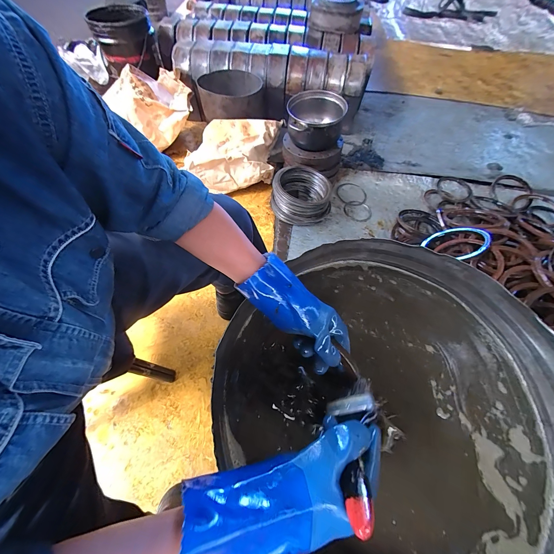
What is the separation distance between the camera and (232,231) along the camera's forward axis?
366mm

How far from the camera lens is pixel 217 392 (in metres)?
0.43

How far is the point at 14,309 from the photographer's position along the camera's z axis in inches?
7.19

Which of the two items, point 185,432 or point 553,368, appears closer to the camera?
point 553,368

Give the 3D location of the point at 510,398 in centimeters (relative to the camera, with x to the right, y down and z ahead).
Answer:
(43.4, 22.7, 45.5)

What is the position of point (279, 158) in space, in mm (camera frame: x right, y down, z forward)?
(12, -587, 1212)

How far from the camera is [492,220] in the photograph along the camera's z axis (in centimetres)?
94.1

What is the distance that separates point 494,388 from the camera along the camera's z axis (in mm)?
459

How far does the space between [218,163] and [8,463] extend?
3.208ft

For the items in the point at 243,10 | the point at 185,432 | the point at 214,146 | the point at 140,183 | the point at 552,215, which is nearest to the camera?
the point at 140,183

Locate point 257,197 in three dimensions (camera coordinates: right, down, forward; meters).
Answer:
(-0.089, -0.354, 1.088)

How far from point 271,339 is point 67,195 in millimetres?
368

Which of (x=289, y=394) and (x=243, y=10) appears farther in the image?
(x=243, y=10)

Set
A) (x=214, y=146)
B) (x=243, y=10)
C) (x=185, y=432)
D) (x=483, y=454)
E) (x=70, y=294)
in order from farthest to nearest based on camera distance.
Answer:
(x=243, y=10) → (x=214, y=146) → (x=185, y=432) → (x=483, y=454) → (x=70, y=294)

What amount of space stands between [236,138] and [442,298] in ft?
3.10

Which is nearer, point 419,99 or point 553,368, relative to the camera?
point 553,368

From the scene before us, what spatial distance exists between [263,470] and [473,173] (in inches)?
66.54

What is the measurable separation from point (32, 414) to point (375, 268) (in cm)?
57.7

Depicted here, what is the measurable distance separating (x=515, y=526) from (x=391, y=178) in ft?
3.77

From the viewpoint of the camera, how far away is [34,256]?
0.699 ft

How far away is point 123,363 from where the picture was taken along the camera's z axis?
0.54 metres

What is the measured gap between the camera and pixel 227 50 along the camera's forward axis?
1287mm

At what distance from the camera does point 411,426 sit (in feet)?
1.38
